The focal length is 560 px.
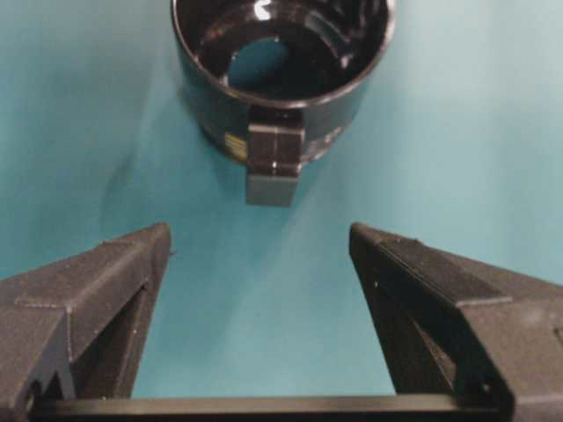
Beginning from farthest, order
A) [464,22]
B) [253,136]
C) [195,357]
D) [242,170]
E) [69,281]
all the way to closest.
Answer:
1. [464,22]
2. [242,170]
3. [195,357]
4. [253,136]
5. [69,281]

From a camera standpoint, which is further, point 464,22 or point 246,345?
point 464,22

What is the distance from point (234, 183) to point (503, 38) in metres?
0.14

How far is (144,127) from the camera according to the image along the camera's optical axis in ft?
0.75

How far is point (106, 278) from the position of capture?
0.365 feet

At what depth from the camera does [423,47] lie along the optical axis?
0.25 metres

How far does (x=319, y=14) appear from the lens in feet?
0.76

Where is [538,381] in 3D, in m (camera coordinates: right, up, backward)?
(0.038, -0.025, -0.079)

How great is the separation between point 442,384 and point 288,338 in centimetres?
8.9

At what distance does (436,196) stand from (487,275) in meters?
0.12

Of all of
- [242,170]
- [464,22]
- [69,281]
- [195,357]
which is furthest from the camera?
[464,22]

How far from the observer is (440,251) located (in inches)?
5.12

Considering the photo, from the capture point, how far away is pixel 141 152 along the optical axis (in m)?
0.23

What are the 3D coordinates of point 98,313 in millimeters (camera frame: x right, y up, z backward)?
(-33, -20, -106)

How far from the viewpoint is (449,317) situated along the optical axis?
100 mm

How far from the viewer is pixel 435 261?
0.12 m

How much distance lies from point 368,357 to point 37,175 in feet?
0.48

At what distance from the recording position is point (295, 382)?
203 millimetres

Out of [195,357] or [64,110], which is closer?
[195,357]

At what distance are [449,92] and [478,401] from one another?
17.9 centimetres

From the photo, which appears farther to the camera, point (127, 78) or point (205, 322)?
point (127, 78)

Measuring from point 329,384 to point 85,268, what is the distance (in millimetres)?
118

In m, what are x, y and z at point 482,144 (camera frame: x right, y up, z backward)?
(0.089, 0.027, -0.236)
